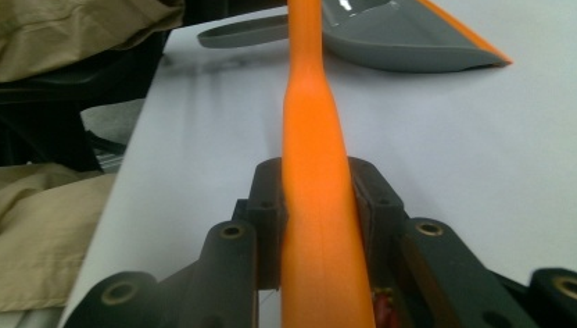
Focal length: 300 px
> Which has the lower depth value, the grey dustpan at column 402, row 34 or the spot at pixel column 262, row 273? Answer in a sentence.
That's the spot at pixel column 262, row 273.
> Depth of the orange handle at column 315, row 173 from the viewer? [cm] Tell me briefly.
Depth: 9 centimeters.
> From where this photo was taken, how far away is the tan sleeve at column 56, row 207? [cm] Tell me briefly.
About 27 centimeters from the camera.
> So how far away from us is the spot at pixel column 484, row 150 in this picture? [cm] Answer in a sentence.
It's roughly 18 centimeters from the lens.
